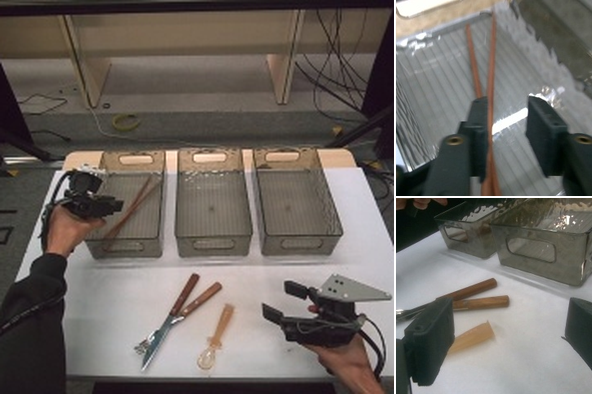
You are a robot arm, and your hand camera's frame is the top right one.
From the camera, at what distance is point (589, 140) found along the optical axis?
68 millimetres

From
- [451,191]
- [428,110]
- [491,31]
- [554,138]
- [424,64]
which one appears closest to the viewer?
[451,191]

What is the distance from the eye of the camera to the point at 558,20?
20.3 centimetres

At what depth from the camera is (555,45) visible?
218 mm

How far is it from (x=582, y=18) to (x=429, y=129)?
0.19m

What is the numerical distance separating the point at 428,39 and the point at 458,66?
0.06 meters

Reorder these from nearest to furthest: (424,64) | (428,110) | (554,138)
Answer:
(554,138) < (428,110) < (424,64)

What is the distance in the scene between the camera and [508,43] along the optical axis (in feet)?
0.78

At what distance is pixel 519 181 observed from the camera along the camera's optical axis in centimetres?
16.6

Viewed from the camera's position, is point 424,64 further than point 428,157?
Yes

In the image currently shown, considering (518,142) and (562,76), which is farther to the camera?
(562,76)

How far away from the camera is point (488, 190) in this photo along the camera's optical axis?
0.15 m

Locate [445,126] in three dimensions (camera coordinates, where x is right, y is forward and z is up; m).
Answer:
(-0.050, 0.185, -0.030)

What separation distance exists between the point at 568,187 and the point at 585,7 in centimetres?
16.4

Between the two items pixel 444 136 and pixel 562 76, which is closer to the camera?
pixel 444 136

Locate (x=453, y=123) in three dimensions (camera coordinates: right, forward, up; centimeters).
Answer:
(-4.2, 18.7, -2.6)

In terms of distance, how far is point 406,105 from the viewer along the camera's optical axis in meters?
0.18

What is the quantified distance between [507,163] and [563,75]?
4.57 inches

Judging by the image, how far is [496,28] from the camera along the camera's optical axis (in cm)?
25.0

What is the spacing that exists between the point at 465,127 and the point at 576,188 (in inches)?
1.87

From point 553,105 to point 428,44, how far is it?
0.17 metres

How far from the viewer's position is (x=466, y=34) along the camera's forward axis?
0.24 metres

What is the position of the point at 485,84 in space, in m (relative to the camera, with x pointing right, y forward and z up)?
(-0.010, 0.209, 0.015)
